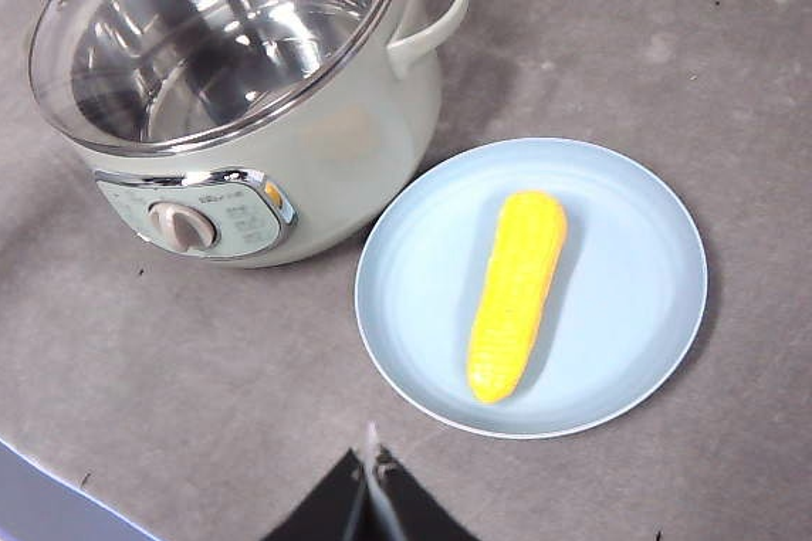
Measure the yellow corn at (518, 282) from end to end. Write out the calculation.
Physical size ≈ 12.8 cm
Edges: (490, 402), (540, 192)
Apparent size = √((540 − 490)² + (402 − 192)²) = 216 px
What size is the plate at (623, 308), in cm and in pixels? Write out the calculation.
Physical size ≈ 19.9 cm
Edges: (355, 288), (706, 288)
Apparent size = 706 − 355 = 351 px
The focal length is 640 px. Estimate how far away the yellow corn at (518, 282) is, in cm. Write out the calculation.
Depth = focal length × physical size / apparent size = 640 × 12.8 / 216 = 37.9 cm
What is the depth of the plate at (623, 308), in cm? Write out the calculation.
Depth = focal length × physical size / apparent size = 640 × 19.9 / 351 = 36.3 cm
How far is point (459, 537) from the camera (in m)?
0.09
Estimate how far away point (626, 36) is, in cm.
46.2
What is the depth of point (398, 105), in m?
0.38
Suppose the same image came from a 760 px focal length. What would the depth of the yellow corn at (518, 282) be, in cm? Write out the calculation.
Depth = focal length × physical size / apparent size = 760 × 12.8 / 216 = 45.0 cm
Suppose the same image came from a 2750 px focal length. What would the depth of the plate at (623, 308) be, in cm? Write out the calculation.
Depth = focal length × physical size / apparent size = 2750 × 19.9 / 351 = 155.9 cm
